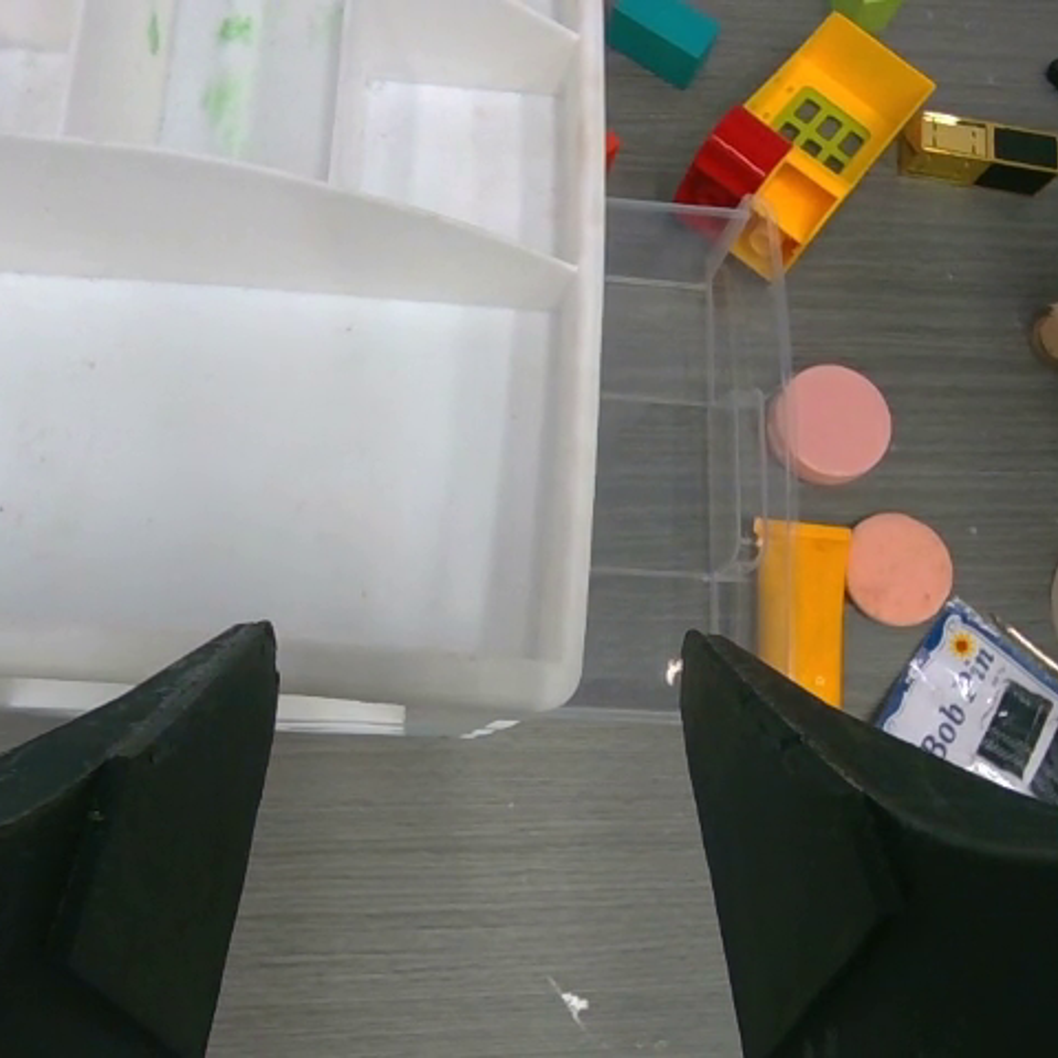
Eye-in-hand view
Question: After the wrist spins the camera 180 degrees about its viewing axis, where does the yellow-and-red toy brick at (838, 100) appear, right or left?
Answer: Left.

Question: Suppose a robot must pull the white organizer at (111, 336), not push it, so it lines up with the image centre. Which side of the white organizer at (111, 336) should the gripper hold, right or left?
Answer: Right.

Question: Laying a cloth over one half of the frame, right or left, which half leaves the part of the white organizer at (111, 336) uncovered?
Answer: Right.

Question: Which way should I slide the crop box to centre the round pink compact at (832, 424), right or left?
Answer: Right.

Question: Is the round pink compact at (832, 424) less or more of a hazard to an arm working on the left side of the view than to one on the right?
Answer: Less.

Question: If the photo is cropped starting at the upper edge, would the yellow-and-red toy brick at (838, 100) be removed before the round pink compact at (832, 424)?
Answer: Yes.

